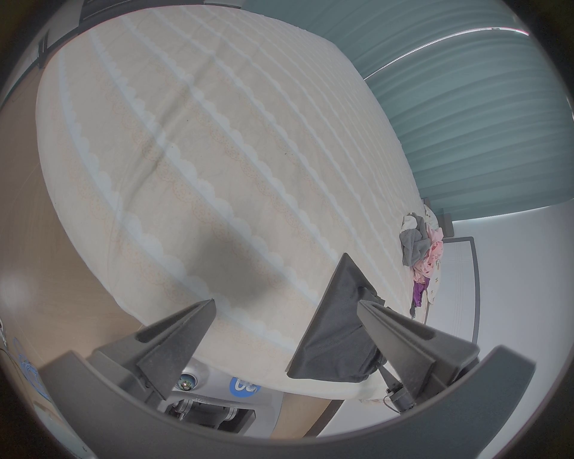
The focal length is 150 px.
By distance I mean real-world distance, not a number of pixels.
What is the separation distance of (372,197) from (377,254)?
0.489 ft

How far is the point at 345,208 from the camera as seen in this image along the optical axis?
0.962 feet

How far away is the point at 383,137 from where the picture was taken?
581 mm

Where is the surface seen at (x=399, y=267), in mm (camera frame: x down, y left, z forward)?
(134, -405, 470)

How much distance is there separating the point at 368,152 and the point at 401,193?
333 millimetres

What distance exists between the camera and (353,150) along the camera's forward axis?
35.2 centimetres

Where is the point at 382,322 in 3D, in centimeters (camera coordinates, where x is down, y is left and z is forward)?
(4.6, -4.7, 6.2)

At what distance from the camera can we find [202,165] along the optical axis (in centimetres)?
15.0

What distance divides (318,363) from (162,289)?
24.0cm

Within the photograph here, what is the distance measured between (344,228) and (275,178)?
16.3cm

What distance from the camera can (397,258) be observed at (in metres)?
0.457

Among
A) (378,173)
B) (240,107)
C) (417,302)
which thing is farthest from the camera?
(417,302)

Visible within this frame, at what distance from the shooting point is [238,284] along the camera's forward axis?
15.9 centimetres

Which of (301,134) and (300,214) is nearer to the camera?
(300,214)

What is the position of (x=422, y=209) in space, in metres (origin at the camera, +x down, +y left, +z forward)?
(-0.169, -1.116, 1.012)

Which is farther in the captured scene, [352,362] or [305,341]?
[352,362]

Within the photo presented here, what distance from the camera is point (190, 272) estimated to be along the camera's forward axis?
0.133m

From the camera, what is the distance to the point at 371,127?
1.649 ft

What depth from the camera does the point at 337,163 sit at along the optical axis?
297 mm

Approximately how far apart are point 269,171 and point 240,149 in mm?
47

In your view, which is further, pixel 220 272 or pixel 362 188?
pixel 362 188

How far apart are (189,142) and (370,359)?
541mm

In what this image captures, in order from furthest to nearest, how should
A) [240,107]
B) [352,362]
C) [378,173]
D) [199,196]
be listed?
1. [378,173]
2. [352,362]
3. [240,107]
4. [199,196]
